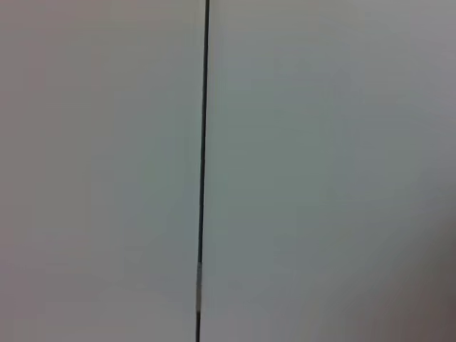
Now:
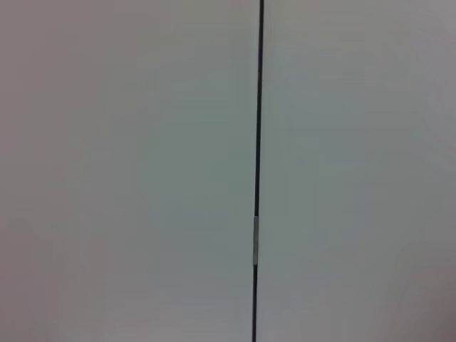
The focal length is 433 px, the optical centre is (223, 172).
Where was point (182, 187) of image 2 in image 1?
[129, 233]
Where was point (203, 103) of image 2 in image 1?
[151, 153]
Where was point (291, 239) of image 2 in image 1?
[233, 285]
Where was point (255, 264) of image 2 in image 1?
[198, 311]
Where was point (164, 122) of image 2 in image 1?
[112, 170]
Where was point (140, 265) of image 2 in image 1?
[83, 313]
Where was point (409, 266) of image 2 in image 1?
[343, 310]
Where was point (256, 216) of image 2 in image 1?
[199, 263]
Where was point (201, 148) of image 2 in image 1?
[148, 196]
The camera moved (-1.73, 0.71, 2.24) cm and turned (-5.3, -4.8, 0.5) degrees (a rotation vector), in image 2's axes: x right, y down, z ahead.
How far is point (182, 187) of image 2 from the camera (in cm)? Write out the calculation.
Same point in image 1: (129, 233)
Lens distortion: small
With the camera's turn undone = (129, 233) rotated by (5.3, 4.8, -0.5) degrees = (167, 193)
Shift in x = 167 − 182 = -15 px
Pixels from centre = 167 − 223 = -56 px
Depth = (focal length × move right − pixels from centre × move ahead) ÷ shift = (433 × (-1.73) − (-56) × 2.24) ÷ (-15) = (-749.09 − (-125.44)) ÷ (-15) = -623.65 ÷ (-15) = 41.6 cm
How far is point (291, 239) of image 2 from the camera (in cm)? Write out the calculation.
Same point in image 1: (233, 285)
Lens distortion: small
With the camera's turn undone = (233, 285) rotated by (5.3, 4.8, -0.5) degrees = (270, 243)
Shift in x = 270 − 291 = -21 px
Pixels from centre = 270 − 223 = 47 px
Depth = (focal length × move right − pixels from centre × move ahead) ÷ shift = (433 × (-1.73) − 47 × 2.24) ÷ (-21) = (-749.09 − 105.28) ÷ (-21) = -854.37 ÷ (-21) = 40.7 cm
